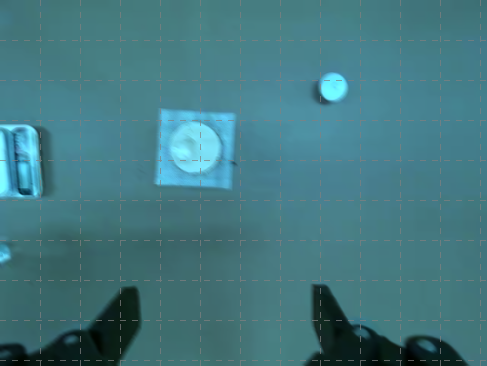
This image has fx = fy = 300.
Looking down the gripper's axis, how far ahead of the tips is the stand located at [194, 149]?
~34.1 cm
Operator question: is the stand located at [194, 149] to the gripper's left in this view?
yes
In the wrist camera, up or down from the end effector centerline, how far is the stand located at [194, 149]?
up by 7.4 cm
